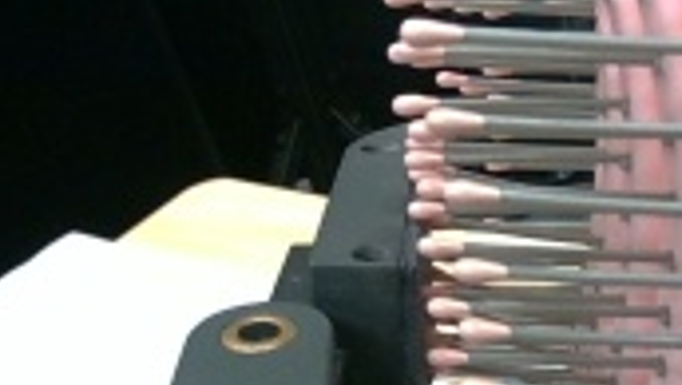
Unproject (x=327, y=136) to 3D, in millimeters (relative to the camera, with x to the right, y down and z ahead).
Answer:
(-17, -94, 1498)

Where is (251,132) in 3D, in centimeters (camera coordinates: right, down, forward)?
(-14.5, -10.1, 153.0)

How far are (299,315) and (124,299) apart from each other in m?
0.416

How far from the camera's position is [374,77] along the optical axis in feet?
4.662

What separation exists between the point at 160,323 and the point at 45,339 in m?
0.063

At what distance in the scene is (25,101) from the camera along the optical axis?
1.226 metres

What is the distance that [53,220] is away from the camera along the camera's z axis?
128.2 cm

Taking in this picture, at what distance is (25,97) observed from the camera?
1226mm

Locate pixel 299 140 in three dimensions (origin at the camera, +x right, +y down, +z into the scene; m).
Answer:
(-0.063, -0.087, 1.506)

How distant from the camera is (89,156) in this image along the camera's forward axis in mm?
1309

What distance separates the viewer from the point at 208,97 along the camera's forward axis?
1446mm

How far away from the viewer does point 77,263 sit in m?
0.526

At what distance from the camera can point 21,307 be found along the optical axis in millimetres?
501

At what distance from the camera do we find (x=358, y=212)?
0.306 feet
